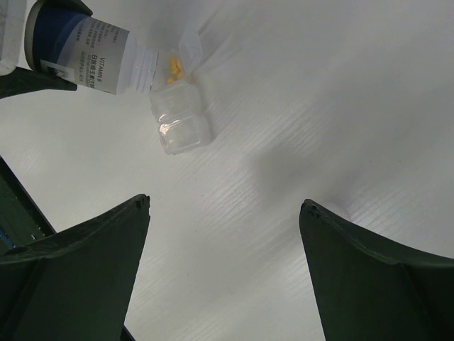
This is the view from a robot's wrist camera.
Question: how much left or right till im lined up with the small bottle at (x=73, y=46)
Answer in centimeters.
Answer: Around 10.4 centimeters left.

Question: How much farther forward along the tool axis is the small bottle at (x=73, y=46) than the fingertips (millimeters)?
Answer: Roughly 103 millimeters.

